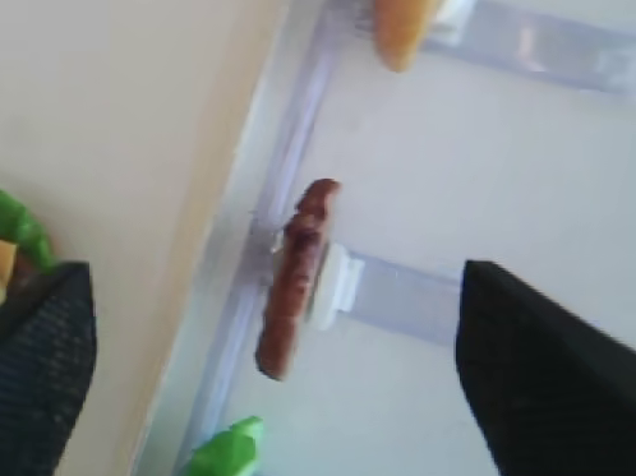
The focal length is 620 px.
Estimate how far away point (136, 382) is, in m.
0.339
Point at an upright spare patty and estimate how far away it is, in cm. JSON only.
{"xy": [293, 277], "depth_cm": 24.3}
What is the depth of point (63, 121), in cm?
35.7
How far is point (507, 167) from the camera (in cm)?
32.9
